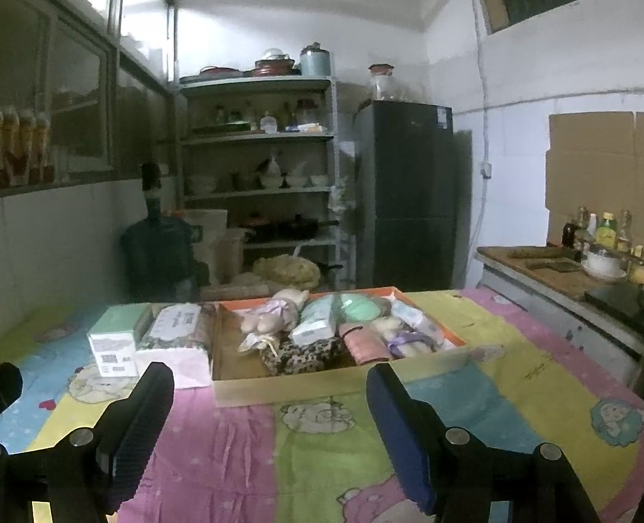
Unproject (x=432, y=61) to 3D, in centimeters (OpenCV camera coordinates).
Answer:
(96.0, -162.4, 233.6)

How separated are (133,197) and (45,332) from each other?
0.889m

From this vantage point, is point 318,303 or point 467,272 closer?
point 318,303

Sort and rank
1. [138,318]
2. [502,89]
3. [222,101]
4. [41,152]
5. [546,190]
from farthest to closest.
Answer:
1. [222,101]
2. [502,89]
3. [546,190]
4. [41,152]
5. [138,318]

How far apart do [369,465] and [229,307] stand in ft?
1.128

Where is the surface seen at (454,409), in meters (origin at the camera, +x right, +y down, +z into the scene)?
(0.141, 0.148, 0.308)

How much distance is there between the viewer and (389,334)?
411mm

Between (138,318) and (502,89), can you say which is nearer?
(138,318)

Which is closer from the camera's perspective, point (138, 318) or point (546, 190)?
point (138, 318)

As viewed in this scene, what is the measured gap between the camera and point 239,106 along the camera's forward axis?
2204 mm

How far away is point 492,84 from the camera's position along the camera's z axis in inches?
67.74

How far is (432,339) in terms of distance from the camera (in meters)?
0.413

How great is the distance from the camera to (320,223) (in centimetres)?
229.4

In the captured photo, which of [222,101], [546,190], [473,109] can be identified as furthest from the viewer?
[222,101]

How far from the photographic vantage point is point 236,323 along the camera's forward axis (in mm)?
506

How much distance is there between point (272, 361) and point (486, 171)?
80.42 inches

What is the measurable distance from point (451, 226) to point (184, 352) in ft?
7.072

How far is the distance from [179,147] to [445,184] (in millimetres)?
1705

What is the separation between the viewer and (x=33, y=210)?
0.541m

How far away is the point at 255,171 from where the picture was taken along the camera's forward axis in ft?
7.439

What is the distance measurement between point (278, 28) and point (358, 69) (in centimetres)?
68.6

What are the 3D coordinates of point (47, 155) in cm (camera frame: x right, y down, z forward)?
(-63.4, -26.5, 58.2)

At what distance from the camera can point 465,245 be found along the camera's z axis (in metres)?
2.290
